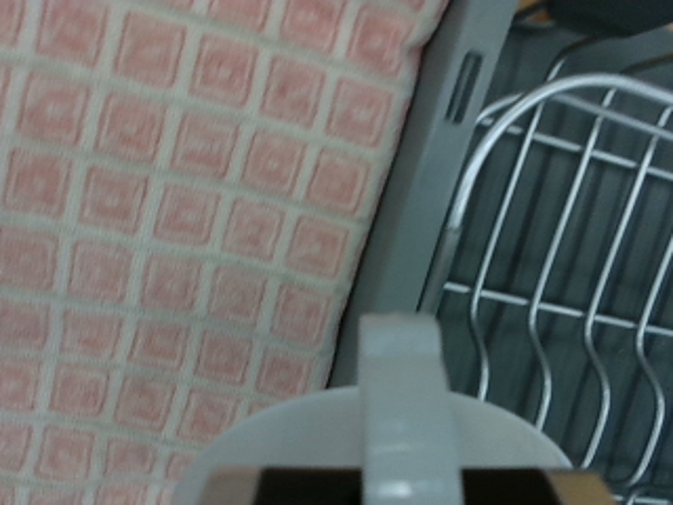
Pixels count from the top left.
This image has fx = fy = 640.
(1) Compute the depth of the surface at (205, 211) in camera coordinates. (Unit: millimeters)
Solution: It's roughly 210 mm from the lens.
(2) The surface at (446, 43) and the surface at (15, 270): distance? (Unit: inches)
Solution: Best guess: 6.0 in.
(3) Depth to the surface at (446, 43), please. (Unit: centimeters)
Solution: Close to 19.9 cm.
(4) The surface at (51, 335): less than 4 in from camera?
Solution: Nope.
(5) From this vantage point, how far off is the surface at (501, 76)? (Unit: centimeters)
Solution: Estimated at 29.8 cm.
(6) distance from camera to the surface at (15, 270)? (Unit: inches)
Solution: It's roughly 8.0 in from the lens.
